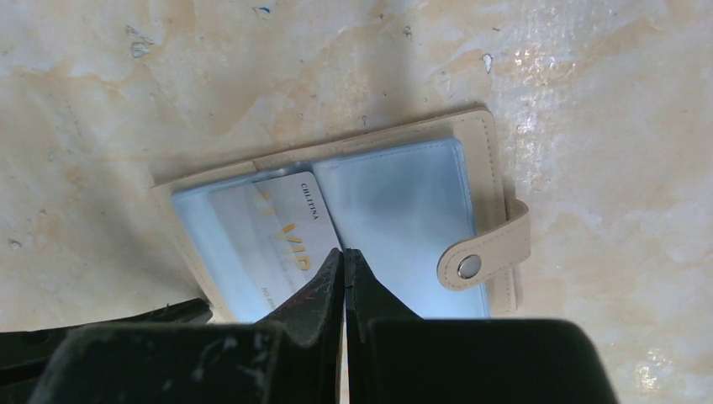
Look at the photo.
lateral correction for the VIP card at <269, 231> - left by 0.04 meters
